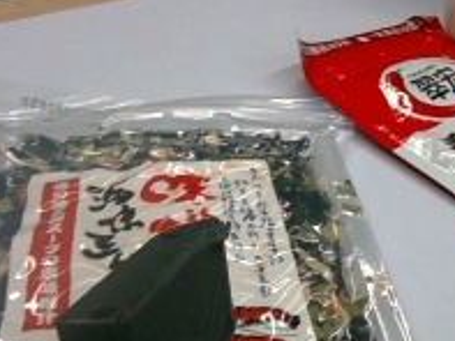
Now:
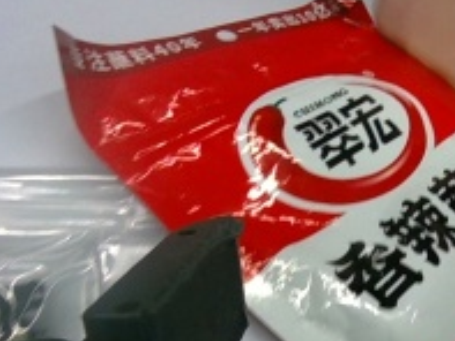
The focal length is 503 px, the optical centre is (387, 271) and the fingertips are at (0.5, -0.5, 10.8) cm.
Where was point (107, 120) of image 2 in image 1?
[317, 77]
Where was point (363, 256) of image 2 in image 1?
out of view
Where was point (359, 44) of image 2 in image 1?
[437, 43]
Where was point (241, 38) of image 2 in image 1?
[371, 40]
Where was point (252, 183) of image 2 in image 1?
[392, 106]
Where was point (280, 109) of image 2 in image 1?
[400, 73]
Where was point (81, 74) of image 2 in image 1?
[304, 56]
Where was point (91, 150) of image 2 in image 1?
[313, 90]
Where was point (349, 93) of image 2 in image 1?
[437, 66]
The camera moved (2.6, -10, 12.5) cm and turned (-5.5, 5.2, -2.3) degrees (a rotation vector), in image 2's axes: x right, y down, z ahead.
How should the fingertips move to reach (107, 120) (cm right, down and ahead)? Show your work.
In image 1: (317, 77)
Lens distortion: small
Corrected for the turn = (317, 77) rotated by (5.5, -5.2, 2.3) degrees = (275, 12)
Shift in x = 275 - 107 = 168 px
Pixels from centre = 275 - 387 = -112 px
Depth = (focal length * move right - pixels from centre * move ahead) / shift = (503 * 2.6 - (-112) * 12.5) / 168 = (1307.8 - (-1400)) / 168 = 2707.8 / 168 = 16.1 cm
Right of the camera: about -9.1 cm
Down from the camera: about -4.9 cm
From the fingertips = (right, down, depth) - fingertips = (-9.1, -4.9, 16.1) - (0.5, -0.5, 10.8) = (-9.6, -4.4, 5.3) cm
Between the fingers? no
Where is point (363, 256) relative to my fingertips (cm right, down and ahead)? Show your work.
In image 1: out of view, so can't triangulate
Estimated depth: about 16.2 cm
Right of the camera = (x - centre x) * depth / focal length = (363 - 387) * 16.2 / 503 = -0.8 cm
Down from the camera = (y - centre y) * depth / focal length = (256 - 271) * 16.2 / 503 = -0.5 cm
From the fingertips = (right, down, depth) - fingertips = (-0.8, -0.5, 16.2) - (0.5, -0.5, 10.8) = (-1.3, 0.0, 5.4) cm
Between the fingers? no
